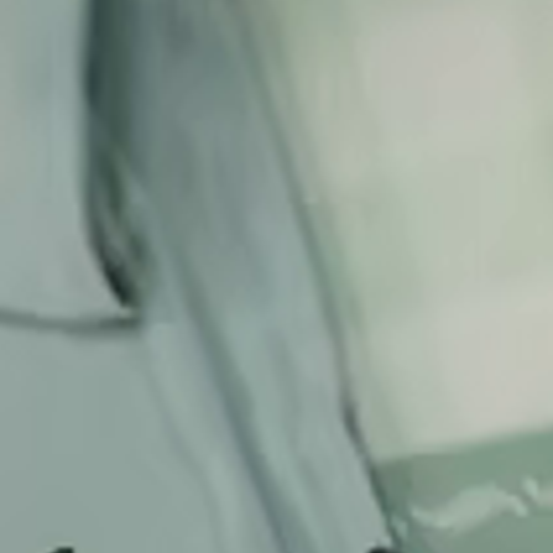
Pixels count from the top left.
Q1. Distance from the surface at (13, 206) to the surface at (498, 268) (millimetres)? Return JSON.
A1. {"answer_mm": 172}

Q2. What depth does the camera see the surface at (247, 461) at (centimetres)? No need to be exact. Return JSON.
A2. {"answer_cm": 37}

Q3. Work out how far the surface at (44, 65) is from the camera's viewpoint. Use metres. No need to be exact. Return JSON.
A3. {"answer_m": 0.39}

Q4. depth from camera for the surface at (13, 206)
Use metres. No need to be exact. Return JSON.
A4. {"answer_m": 0.41}

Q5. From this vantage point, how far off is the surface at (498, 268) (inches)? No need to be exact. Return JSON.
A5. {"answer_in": 13}

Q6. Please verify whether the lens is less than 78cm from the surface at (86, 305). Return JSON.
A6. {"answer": true}

